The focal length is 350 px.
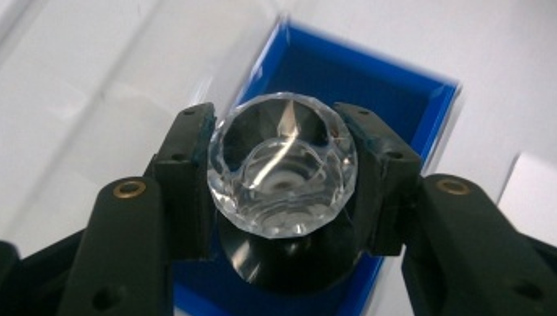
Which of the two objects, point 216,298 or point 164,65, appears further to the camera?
point 164,65

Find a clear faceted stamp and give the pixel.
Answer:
(282, 164)

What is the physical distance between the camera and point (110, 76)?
18.0cm

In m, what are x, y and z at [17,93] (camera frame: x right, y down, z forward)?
(-0.143, -0.035, 0.182)

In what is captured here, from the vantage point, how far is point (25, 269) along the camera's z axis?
2.43 inches

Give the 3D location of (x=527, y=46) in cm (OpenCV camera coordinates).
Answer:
(11.6, -5.2, 17.1)

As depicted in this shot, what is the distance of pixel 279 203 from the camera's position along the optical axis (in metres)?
0.091

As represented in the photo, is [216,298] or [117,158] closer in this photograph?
[216,298]

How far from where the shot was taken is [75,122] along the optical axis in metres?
0.175

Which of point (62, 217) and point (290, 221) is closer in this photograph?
point (290, 221)

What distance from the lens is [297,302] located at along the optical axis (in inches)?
5.32

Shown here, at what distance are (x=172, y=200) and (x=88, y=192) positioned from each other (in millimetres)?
108

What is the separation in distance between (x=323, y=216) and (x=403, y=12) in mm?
134

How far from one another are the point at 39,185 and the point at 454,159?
198 millimetres

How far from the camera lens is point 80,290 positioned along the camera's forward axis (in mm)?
51

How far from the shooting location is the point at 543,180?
0.509 ft

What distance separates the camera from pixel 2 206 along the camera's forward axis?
166 mm
